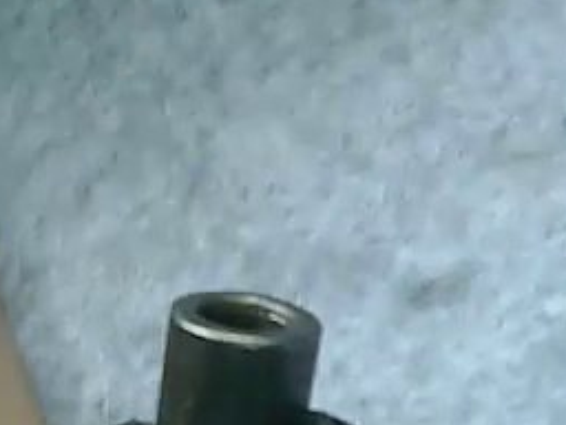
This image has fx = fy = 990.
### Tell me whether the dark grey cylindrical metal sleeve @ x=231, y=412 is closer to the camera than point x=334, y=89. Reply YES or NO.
YES

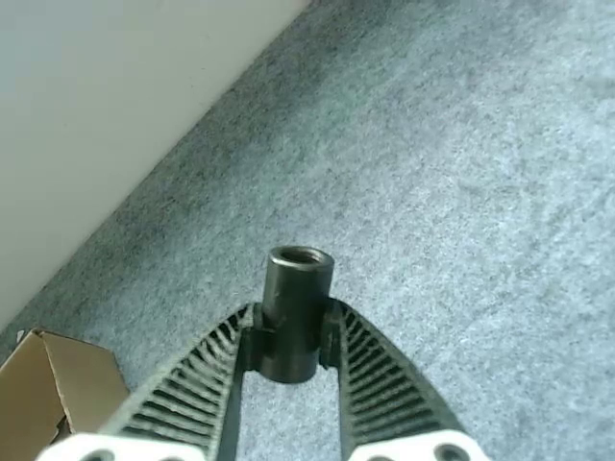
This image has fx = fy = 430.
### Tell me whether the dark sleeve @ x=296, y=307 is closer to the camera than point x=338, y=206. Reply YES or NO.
YES

